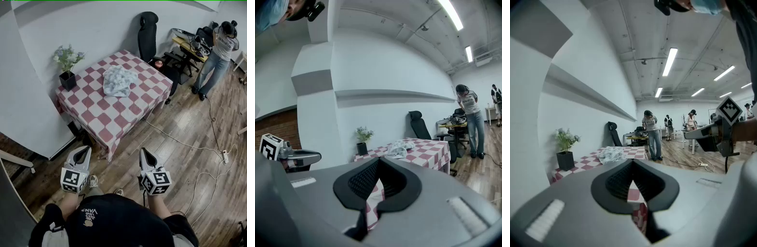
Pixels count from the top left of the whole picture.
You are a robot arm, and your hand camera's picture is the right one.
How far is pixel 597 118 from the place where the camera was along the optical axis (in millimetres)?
1020

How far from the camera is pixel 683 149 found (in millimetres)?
2558

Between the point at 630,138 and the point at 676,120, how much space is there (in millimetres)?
4350

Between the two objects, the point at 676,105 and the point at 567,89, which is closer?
the point at 567,89

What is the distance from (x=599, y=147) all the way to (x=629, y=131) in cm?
229.2

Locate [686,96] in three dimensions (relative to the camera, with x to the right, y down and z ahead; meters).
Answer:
(3.970, -1.997, 4.627)

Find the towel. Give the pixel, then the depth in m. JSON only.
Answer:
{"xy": [612, 154], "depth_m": 0.519}

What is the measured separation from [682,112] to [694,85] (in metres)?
2.060

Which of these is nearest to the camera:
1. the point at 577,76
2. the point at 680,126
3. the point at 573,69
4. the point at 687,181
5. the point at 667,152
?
the point at 687,181

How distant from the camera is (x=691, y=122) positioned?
2637 millimetres

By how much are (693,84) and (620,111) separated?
15.795 feet

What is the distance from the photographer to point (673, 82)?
3455 millimetres

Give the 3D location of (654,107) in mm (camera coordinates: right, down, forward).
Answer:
(1560, -1163, 5241)

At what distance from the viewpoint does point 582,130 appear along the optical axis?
714mm

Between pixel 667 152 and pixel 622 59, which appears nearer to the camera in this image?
pixel 622 59

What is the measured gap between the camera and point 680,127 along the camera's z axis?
477.4 cm

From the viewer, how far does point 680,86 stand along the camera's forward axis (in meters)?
3.819

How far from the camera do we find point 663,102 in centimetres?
516.6
